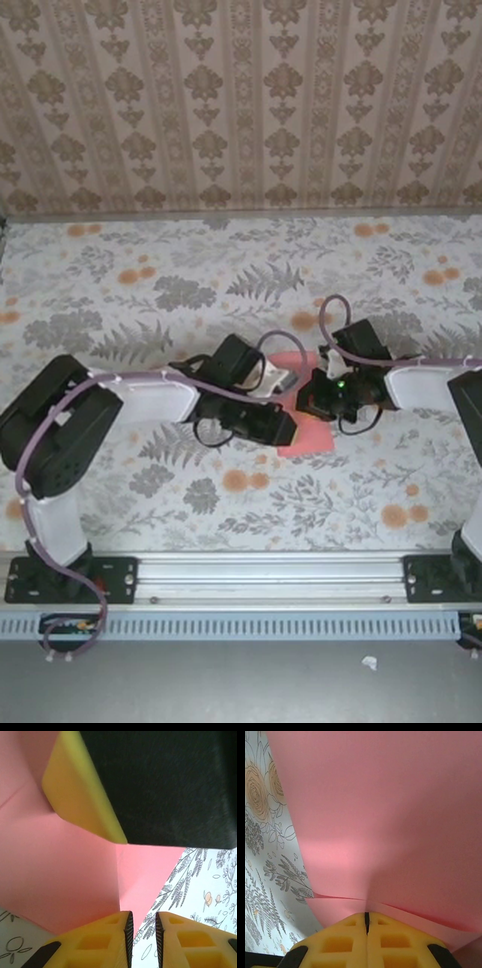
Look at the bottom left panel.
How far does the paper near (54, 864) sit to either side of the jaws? left 0.039 meters
